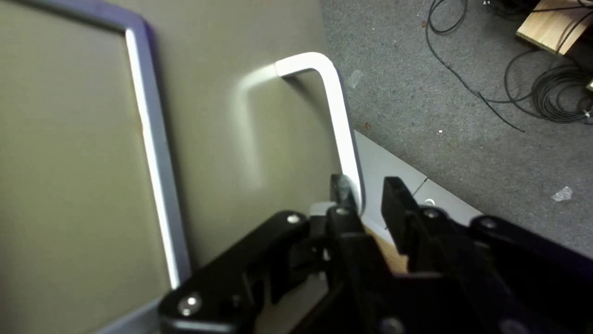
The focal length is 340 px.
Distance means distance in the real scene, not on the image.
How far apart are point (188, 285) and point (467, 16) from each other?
130.8cm

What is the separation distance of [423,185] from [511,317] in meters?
0.962

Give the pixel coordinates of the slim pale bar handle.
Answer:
(342, 121)

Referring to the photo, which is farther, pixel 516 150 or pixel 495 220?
pixel 516 150

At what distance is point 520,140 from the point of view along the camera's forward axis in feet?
3.589

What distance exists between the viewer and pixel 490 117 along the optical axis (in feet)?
3.679

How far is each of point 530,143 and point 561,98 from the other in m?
0.154

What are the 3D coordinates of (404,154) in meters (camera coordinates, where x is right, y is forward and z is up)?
(0.384, 1.234, 0.042)

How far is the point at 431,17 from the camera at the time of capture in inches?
46.29

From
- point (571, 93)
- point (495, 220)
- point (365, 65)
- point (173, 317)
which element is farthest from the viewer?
point (365, 65)

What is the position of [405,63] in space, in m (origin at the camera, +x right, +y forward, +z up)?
(0.379, 1.216, 0.366)

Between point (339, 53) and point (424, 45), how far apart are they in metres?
0.306

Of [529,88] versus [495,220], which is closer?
[495,220]

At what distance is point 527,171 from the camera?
3.577 feet

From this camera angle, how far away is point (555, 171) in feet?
3.483

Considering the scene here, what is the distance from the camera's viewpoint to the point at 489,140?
1127 millimetres

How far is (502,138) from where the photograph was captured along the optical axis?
1.112m

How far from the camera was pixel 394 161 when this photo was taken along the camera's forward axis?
105.4cm
